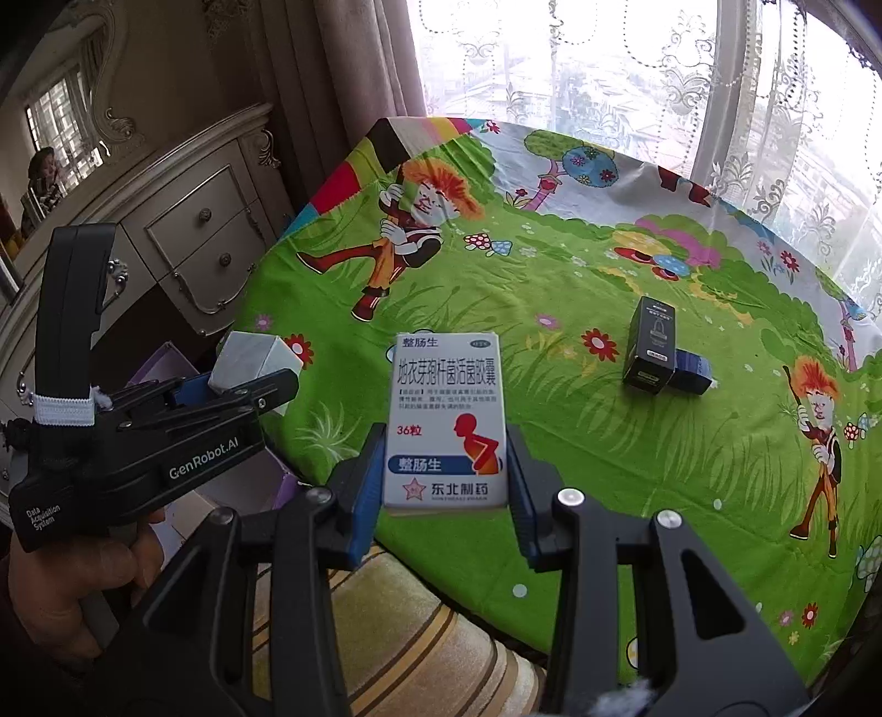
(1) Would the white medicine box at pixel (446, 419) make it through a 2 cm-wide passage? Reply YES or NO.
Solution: NO
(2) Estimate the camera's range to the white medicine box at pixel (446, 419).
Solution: 11.0 cm
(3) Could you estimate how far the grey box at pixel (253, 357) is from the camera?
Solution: 17.2 cm
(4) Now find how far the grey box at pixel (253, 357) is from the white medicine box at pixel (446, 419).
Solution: 12.8 cm
